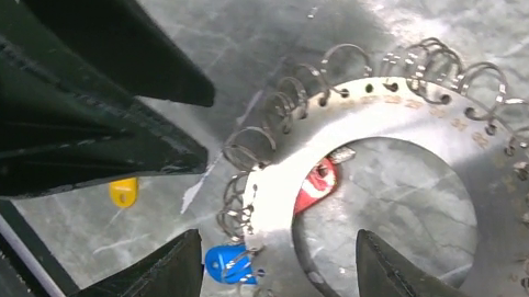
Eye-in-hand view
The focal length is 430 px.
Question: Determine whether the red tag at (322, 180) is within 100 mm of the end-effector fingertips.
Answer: Yes

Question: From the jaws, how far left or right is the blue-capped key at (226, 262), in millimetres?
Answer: 31 mm left

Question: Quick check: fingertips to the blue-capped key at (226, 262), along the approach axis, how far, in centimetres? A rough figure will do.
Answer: 4 cm

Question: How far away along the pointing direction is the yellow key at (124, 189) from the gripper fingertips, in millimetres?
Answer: 90 mm

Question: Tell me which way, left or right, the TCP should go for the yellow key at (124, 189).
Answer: Left

